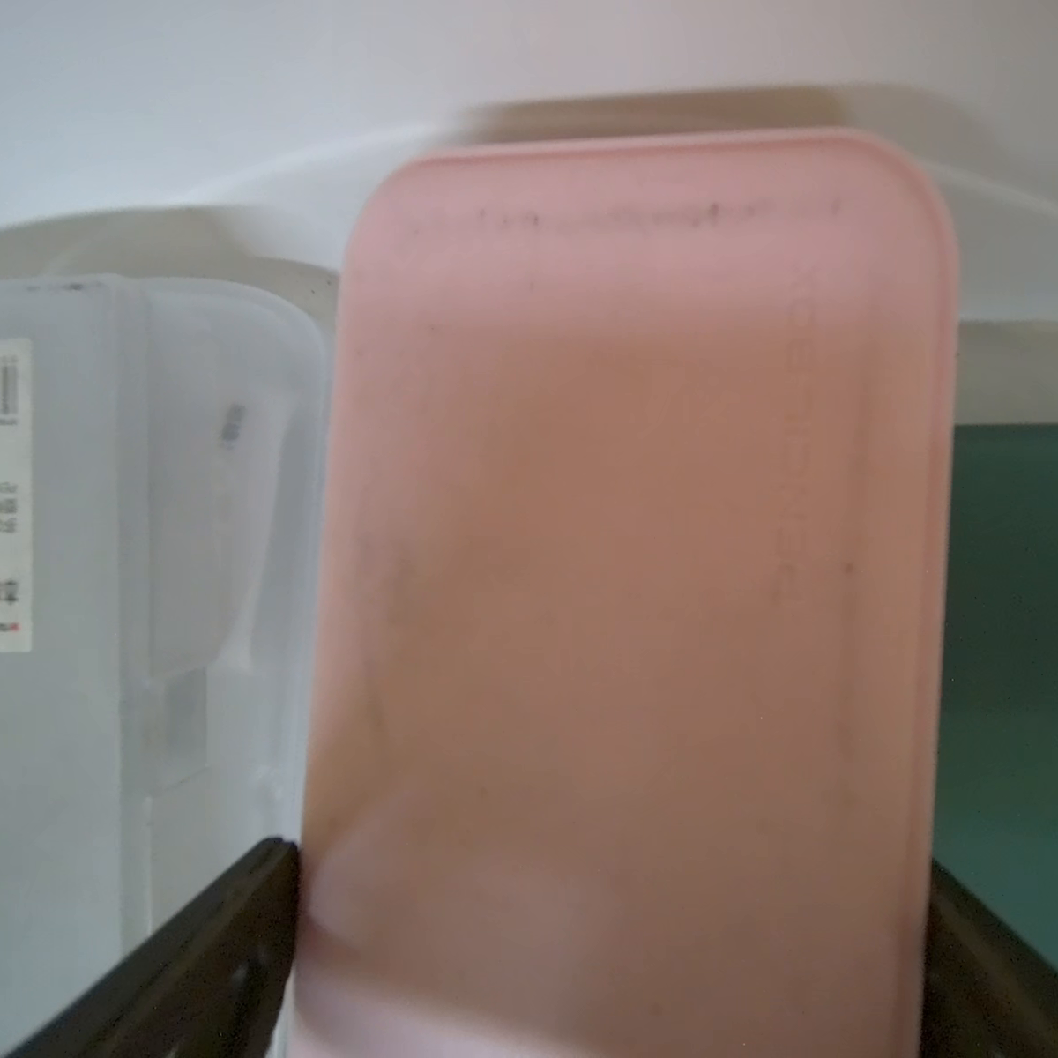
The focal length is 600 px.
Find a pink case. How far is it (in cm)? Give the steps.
Pixel: (620, 795)
Edges: (322, 581), (941, 613)
Span in pixels = √((941 − 322)² + (613 − 581)²) = 620 px
Real span ≈ 8.8 cm
Distance from the camera = focal length × real span / span in pixels = 600 × 8.8 / 620 = 8.5 cm
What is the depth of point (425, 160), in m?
0.087
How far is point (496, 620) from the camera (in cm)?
8.7
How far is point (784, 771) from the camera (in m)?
0.081
